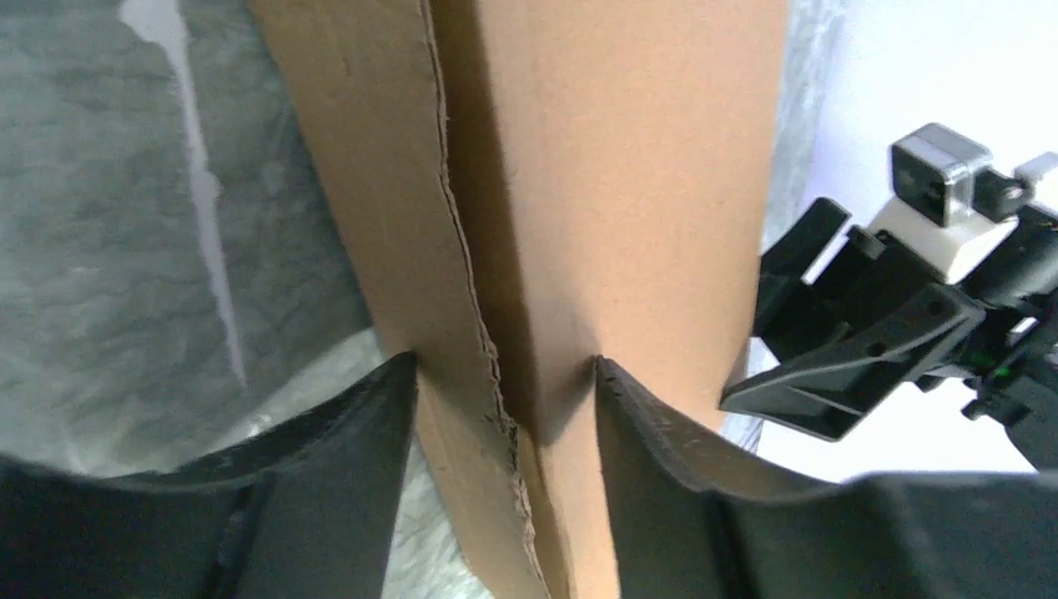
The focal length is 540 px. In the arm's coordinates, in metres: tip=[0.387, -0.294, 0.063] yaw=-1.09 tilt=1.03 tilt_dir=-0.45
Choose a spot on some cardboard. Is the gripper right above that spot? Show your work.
Cardboard: at (538, 131)
Where the gripper would land: (505, 366)
Gap right in the image ~ -0.012 m (as if seen from straight overhead; perspective puts the point's pixel right of the landing spot)
Gap up in the image ~ 0.063 m
Image right, in the arm's axes = (cos(yaw), sin(yaw)) = (cos(-1.09), sin(-1.09)) = (0.462, -0.887)
Image up, in the arm's axes = (-sin(yaw), cos(yaw)) = (0.887, 0.462)
Move = gap right * image right + gap up * image up = -0.012 * (0.462, -0.887) + 0.063 * (0.887, 0.462) = (0.050, 0.040) m
New position = tip + move = (0.387, -0.294) + (0.050, 0.040) = (0.437, -0.254) m
Length of the move = sqrt(0.050**2 + 0.040**2) = 0.064 m
Lined up (within 0.02 m)? 0.064 >= 0.02, so no
